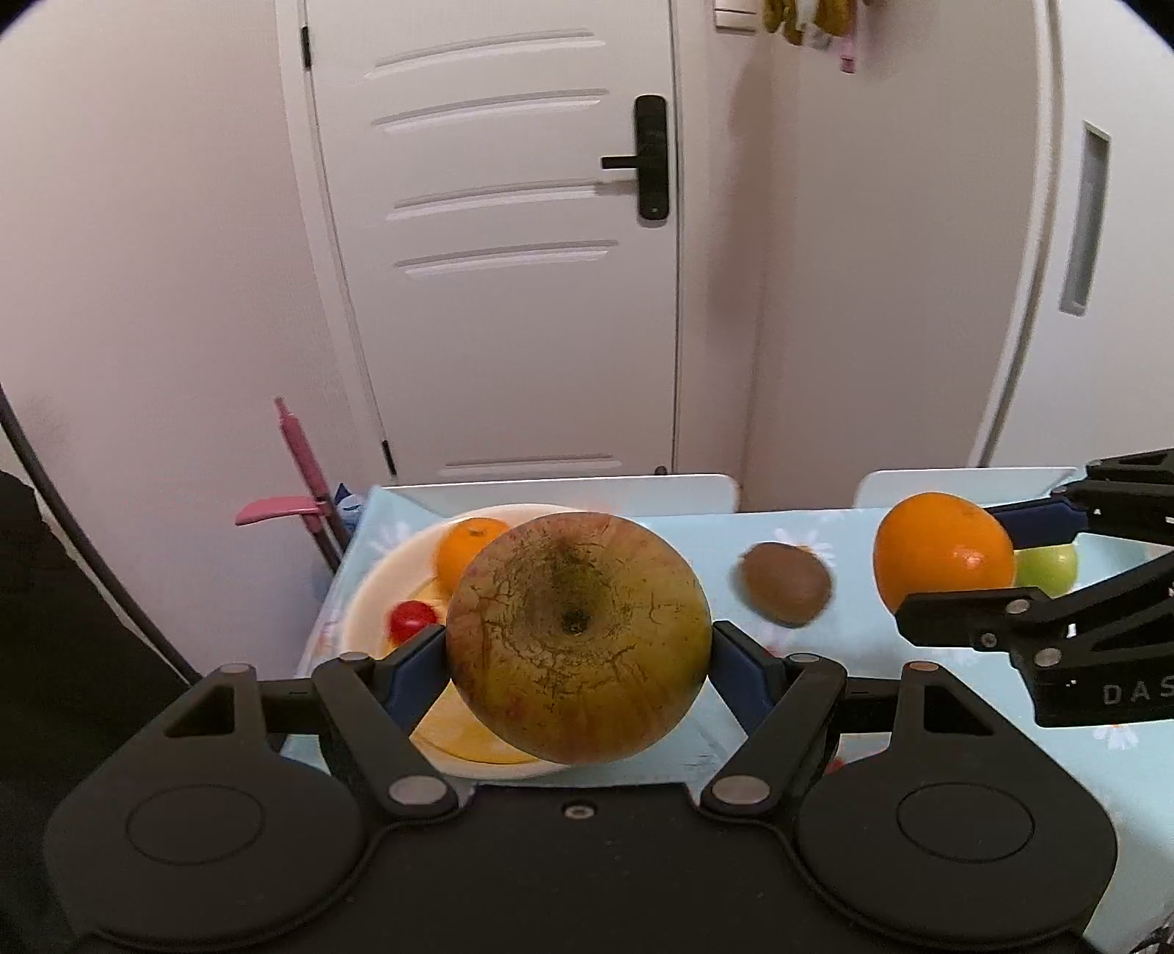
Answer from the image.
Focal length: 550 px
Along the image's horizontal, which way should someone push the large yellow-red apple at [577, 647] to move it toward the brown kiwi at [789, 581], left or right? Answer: right
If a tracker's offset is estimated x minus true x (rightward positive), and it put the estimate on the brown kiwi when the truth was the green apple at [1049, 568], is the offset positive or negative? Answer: negative
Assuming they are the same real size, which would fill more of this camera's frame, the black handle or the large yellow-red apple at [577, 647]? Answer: the large yellow-red apple
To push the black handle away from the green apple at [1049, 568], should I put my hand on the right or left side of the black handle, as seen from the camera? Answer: right
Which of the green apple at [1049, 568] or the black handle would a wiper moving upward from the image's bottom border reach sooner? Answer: the green apple
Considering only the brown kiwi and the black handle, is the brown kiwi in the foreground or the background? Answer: the foreground
